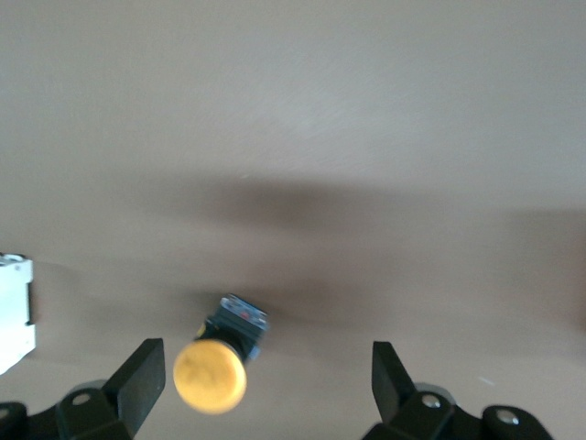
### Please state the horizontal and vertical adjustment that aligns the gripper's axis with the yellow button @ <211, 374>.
Left by 3.3 cm; down by 2.3 cm

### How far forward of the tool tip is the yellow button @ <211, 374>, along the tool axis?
2.0 cm

